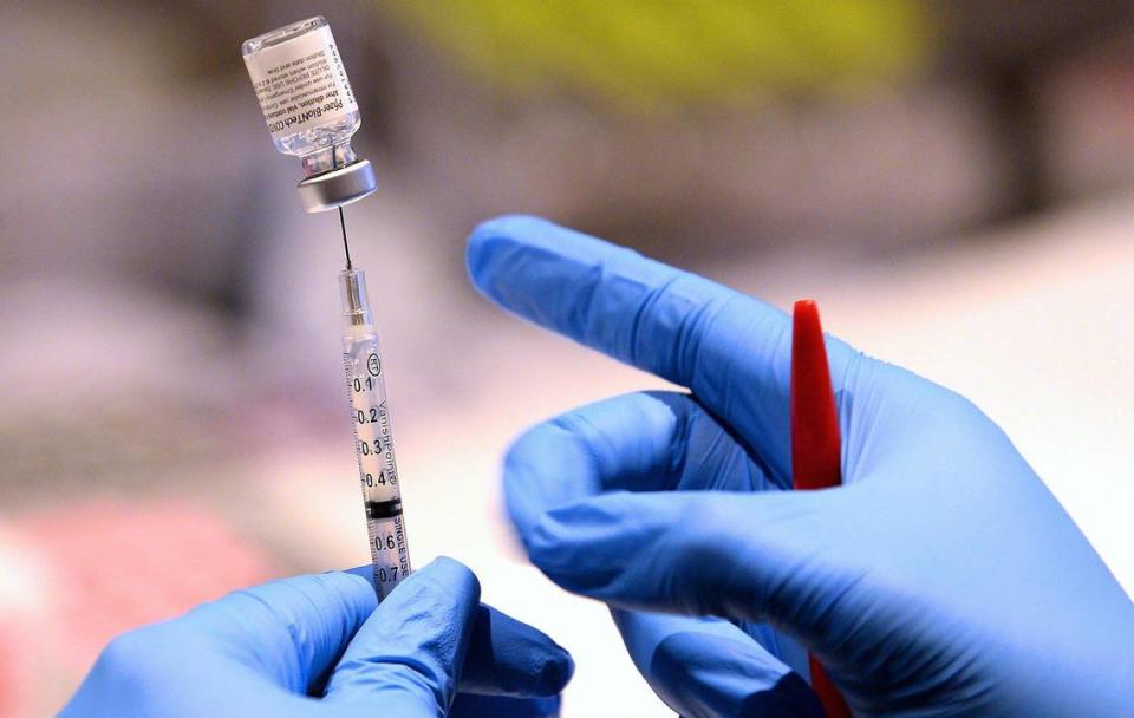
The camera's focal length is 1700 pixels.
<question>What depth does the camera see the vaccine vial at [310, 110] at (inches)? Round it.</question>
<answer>12 inches</answer>
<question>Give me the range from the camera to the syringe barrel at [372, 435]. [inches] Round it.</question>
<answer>12 inches</answer>
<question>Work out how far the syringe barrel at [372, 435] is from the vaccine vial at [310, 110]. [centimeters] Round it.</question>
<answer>6 centimeters</answer>
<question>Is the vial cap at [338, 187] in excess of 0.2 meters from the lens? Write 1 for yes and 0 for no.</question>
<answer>1</answer>
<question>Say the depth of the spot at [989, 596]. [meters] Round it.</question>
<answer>0.27 meters</answer>
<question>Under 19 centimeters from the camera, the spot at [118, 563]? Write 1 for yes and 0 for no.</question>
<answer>0</answer>
